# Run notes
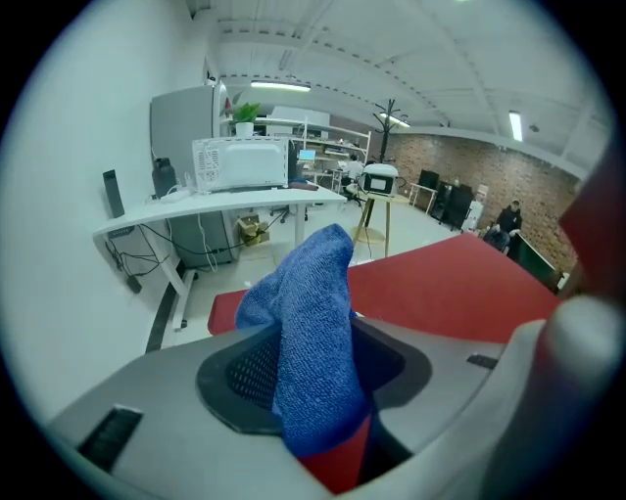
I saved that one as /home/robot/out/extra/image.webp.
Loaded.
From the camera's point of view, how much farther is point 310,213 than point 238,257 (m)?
Something like 1.22 m.

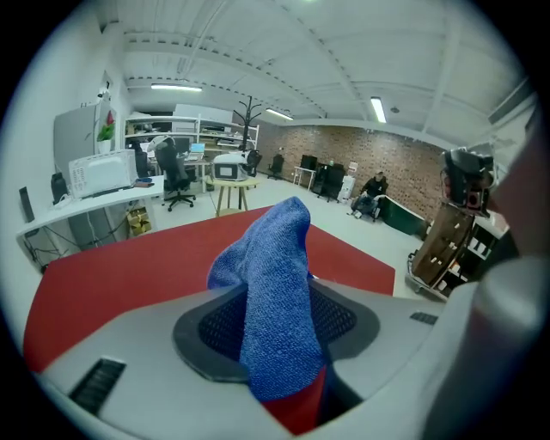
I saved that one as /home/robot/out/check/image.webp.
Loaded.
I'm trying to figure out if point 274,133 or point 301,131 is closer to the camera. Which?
That's point 301,131.

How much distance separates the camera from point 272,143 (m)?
5.82 m.

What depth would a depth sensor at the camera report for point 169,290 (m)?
Approximately 0.22 m.

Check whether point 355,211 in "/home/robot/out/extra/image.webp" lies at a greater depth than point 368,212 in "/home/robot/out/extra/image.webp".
Yes.

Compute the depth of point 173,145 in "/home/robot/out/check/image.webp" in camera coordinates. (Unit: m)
About 1.54 m from the camera.

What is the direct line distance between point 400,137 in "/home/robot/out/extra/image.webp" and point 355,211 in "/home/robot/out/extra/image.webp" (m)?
My estimate is 4.23 m.

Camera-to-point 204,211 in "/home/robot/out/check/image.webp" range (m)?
Roughly 2.06 m from the viewpoint.

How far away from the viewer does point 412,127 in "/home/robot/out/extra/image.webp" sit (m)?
I'd estimate 3.58 m.

